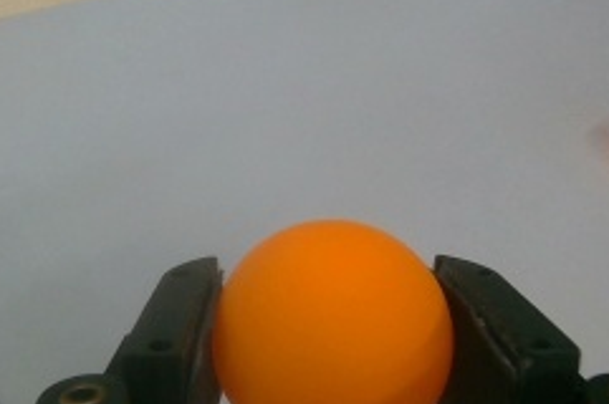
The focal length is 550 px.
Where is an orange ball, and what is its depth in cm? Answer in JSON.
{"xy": [334, 319], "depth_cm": 6.7}
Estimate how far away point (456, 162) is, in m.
0.306
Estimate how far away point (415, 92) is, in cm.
33.4
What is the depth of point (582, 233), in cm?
29.5
